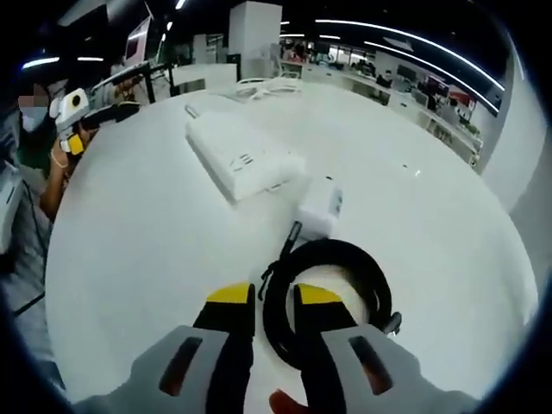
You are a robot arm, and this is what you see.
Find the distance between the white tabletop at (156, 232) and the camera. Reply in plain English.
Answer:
Close to 150 mm.
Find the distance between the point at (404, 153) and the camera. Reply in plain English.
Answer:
Close to 309 mm.
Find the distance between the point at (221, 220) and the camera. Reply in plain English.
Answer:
Close to 166 mm.
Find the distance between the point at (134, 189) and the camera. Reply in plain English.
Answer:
Close to 189 mm.
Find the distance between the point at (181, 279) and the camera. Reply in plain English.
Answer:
Close to 125 mm.
